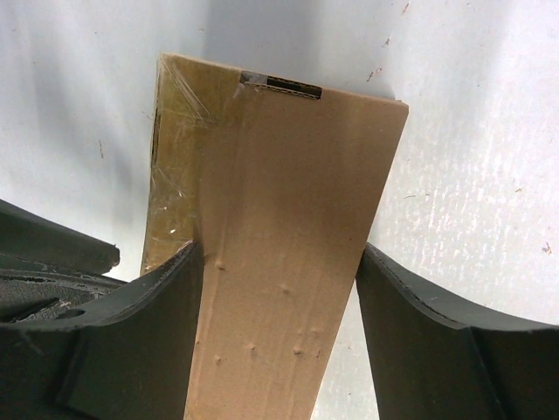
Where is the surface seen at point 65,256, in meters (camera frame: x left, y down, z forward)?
(0.101, 0.023, 0.163)

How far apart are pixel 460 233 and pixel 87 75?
0.728 ft

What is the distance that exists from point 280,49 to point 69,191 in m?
0.159

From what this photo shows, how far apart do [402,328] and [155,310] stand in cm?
6.5

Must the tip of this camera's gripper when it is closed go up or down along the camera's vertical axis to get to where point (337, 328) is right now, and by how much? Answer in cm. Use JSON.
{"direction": "down", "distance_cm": 3.4}

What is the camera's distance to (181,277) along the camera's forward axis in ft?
0.365

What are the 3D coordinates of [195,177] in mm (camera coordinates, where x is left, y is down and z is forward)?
(35, -13, 145)

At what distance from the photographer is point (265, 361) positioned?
0.160 meters

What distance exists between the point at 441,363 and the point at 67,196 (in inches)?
9.13

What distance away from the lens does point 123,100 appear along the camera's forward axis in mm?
197

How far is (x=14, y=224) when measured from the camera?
14.4cm

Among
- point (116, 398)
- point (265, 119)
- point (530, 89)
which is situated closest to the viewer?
point (116, 398)

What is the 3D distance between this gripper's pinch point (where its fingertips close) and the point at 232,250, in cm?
1.9

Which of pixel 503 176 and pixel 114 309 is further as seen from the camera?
pixel 503 176

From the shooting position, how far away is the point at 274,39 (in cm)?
17.1

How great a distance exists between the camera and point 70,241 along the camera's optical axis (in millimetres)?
165

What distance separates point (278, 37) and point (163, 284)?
132 mm

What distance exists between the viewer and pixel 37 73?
0.672ft

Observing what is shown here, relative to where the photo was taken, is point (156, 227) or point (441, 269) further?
point (441, 269)

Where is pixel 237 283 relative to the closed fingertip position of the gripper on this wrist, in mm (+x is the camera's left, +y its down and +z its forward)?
(18, 16, 3)

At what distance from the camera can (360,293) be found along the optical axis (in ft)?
0.455

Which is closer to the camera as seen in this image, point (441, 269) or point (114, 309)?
point (114, 309)

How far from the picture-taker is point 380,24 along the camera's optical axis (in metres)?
0.159

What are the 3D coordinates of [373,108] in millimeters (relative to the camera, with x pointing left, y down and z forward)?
(-34, -36, 123)

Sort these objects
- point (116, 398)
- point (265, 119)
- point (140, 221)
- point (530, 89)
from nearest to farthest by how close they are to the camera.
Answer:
point (116, 398), point (265, 119), point (530, 89), point (140, 221)

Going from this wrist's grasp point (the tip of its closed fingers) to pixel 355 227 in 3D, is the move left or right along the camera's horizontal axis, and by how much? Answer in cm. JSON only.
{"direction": "right", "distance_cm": 3.1}

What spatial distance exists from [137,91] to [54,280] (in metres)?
0.112
